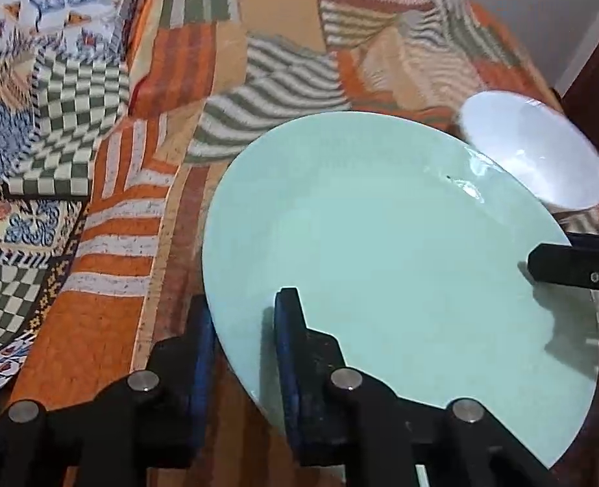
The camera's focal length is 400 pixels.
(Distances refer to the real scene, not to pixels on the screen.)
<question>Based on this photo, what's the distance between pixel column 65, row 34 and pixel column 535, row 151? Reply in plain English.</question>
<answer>Pixel column 65, row 34 and pixel column 535, row 151 are 50.3cm apart.</answer>
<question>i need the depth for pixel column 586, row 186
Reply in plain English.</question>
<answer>The distance from the camera to pixel column 586, row 186 is 27.2cm.</answer>
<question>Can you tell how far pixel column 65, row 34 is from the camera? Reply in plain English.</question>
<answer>Pixel column 65, row 34 lies at roughly 34.0cm from the camera.</answer>
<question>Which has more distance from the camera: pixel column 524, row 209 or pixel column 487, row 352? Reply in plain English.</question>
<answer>Checking pixel column 487, row 352 against pixel column 524, row 209, the farther from the camera turns out to be pixel column 524, row 209.</answer>
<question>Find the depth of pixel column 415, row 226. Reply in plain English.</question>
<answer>From the lens, pixel column 415, row 226 is about 16.6cm away.</answer>
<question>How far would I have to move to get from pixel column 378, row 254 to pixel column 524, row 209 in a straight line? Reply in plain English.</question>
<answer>Between pixel column 378, row 254 and pixel column 524, row 209, the distance is 9.6cm.</answer>
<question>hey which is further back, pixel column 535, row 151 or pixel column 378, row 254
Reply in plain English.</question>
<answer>Seen from the camera, of pixel column 535, row 151 and pixel column 378, row 254 the further one is pixel column 535, row 151.</answer>
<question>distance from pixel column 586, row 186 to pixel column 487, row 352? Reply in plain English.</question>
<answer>From pixel column 586, row 186 to pixel column 487, row 352 it is 22.9cm.</answer>
